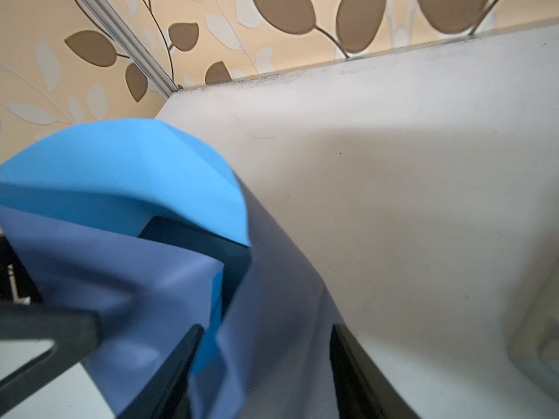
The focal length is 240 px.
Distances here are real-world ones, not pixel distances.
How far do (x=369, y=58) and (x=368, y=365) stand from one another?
387 mm

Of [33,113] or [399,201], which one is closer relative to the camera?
[399,201]

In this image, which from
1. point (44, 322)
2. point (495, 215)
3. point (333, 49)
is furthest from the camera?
point (333, 49)

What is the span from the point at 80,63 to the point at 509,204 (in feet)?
2.536

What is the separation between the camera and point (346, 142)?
0.956 ft

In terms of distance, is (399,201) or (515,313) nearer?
(515,313)

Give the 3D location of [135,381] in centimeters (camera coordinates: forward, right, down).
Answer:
(11.0, -6.8, 7.6)

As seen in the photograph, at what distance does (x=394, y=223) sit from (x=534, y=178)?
10.6 centimetres

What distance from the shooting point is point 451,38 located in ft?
1.040

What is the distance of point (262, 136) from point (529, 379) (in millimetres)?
347

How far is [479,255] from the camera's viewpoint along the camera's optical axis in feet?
0.611

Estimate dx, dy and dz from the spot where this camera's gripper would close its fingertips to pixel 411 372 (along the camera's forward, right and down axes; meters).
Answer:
(0.076, 0.098, 0.060)

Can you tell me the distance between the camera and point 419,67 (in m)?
0.298

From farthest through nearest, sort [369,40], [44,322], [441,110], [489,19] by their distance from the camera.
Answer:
[369,40], [489,19], [441,110], [44,322]

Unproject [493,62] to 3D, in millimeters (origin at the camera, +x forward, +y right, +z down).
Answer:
(258, 229, -149)

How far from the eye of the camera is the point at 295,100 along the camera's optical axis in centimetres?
37.3

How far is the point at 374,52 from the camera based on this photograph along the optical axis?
0.369 metres

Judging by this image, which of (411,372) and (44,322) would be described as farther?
(411,372)

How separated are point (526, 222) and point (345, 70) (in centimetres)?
28.2

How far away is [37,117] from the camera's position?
46.5 cm

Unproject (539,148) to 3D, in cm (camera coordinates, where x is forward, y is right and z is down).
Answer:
(20.3, 21.6, -4.8)

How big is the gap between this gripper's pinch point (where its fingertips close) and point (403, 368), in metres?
0.136

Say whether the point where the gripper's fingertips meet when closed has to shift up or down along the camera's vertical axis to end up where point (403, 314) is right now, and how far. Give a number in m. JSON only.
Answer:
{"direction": "down", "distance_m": 0.028}

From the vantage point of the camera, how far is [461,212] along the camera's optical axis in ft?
0.671

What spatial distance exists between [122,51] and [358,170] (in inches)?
26.31

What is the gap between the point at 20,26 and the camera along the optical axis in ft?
1.392

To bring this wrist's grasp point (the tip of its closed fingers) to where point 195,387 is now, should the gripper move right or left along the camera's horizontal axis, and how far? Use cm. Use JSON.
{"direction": "left", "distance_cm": 2.5}
